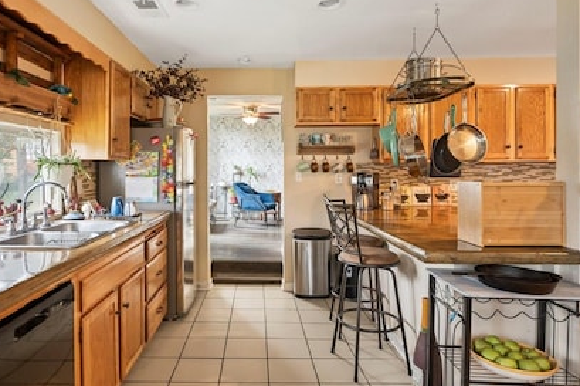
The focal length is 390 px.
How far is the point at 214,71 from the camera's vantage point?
164 inches

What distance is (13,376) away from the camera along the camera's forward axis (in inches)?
46.8

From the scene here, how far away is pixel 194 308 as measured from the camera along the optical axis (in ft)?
12.0

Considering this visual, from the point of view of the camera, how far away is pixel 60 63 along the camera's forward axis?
8.12ft

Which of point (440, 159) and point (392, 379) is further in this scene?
point (440, 159)

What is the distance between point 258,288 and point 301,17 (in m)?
2.83

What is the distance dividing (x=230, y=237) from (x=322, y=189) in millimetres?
2968

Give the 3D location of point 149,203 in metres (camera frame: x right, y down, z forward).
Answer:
(-1.23, 0.08, 3.26)

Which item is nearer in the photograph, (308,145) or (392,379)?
(392,379)

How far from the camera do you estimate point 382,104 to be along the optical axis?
157 inches

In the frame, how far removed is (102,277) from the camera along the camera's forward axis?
1.87 metres

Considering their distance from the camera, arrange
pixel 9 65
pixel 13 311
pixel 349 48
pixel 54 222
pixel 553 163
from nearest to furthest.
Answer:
pixel 13 311 → pixel 9 65 → pixel 54 222 → pixel 349 48 → pixel 553 163

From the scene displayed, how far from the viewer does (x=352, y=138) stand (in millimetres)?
4206

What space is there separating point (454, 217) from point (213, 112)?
19.8 ft

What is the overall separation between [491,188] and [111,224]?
2190 mm

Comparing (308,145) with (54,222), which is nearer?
(54,222)

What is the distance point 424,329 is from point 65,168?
8.21 feet

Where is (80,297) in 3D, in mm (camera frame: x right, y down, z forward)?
(-922, 451, 1646)

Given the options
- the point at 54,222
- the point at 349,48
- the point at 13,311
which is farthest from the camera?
the point at 349,48

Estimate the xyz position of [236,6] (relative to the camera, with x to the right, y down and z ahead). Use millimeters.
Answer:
(-382, -1306, 2563)

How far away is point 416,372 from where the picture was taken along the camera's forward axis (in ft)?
7.30

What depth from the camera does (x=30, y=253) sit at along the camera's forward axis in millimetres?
1586

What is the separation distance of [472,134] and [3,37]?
9.41 feet
